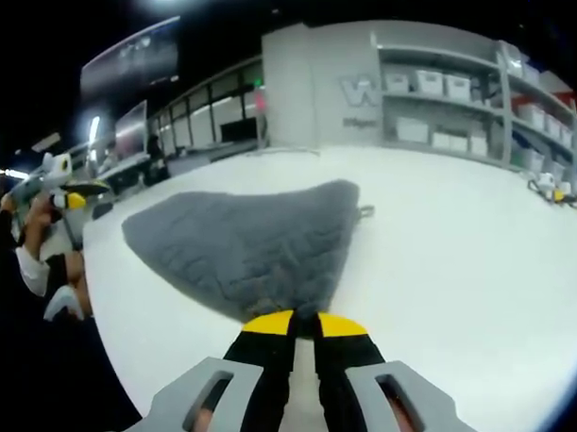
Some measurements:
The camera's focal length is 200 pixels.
measured distance the shelving at (451, 103) to the point at (188, 280) (m): 2.35
measured distance the point at (434, 101) to the point at (364, 69) (m): 1.03
measured distance the point at (384, 277) to the point at (296, 51) (m): 3.11
measured distance the point at (228, 133) to the point at (288, 122) (m): 1.27
distance camera to the shelving at (451, 103) (m): 1.25
camera-nearest of the point at (188, 280) and the point at (434, 101): point at (188, 280)
camera range to the point at (296, 51) (m): 2.14
